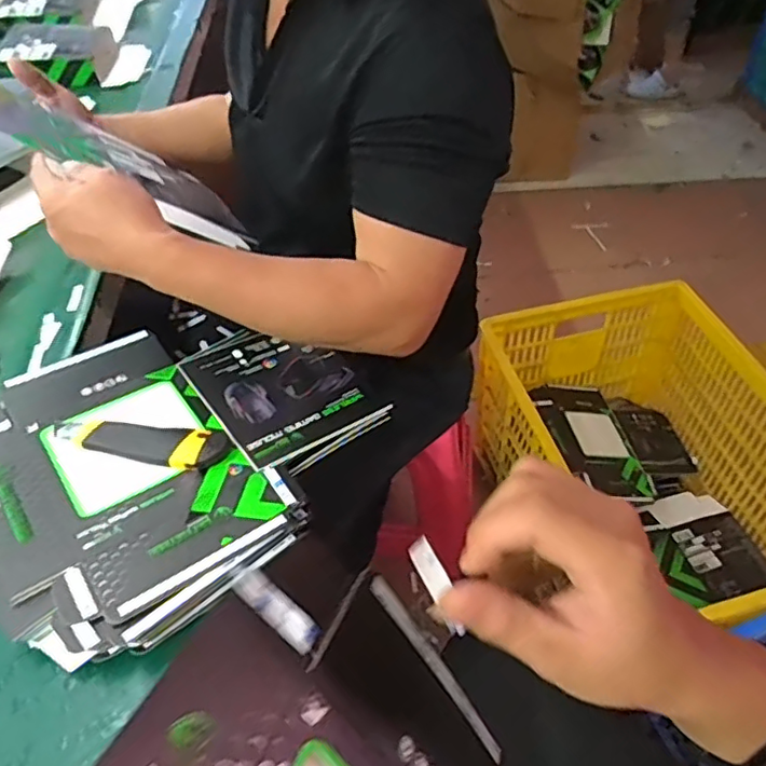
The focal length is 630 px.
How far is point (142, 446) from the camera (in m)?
0.589
